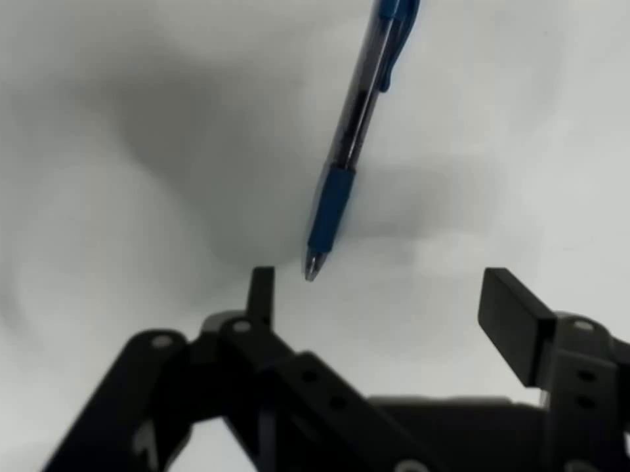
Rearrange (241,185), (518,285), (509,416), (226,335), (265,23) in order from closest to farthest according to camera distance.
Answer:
1. (509,416)
2. (226,335)
3. (518,285)
4. (265,23)
5. (241,185)

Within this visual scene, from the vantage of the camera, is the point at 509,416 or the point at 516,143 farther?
the point at 516,143

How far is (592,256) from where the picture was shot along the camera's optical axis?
243 mm

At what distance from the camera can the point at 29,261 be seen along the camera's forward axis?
21.2 centimetres

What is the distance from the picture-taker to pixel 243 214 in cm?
21.6

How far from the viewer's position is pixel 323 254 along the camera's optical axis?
0.222 m

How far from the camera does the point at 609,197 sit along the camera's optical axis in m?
0.233

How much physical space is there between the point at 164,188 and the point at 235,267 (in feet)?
0.160

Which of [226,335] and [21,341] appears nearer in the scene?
[226,335]

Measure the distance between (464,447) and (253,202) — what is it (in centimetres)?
14.9

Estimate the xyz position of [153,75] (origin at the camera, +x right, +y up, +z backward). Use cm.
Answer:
(-6.5, 6.5, -19.2)

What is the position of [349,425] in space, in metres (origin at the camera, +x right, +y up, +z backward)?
(0.006, -0.031, -0.080)

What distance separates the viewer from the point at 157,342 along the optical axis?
109mm

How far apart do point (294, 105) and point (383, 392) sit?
0.510 ft

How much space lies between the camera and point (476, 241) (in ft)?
0.766

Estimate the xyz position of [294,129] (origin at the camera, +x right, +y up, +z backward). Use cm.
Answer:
(-0.9, 4.6, -20.6)

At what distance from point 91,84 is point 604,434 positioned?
19.9 centimetres

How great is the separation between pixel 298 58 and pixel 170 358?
5.43 inches

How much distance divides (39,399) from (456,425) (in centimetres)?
22.7

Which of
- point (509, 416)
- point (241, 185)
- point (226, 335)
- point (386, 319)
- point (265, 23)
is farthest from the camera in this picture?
point (386, 319)

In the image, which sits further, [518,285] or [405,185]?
[405,185]

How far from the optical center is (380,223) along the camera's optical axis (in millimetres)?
225

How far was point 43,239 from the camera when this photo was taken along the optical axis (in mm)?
209
